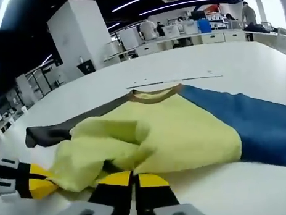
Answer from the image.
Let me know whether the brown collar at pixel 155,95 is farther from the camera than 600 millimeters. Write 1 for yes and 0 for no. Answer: 0
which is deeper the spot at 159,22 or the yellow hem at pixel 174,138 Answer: The spot at 159,22.
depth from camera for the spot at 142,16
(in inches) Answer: About 212.5 inches.
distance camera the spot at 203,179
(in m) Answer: About 0.111 meters.
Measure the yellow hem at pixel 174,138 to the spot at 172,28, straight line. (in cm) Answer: About 225.0 centimeters.
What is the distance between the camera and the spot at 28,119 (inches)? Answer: About 25.0 inches.
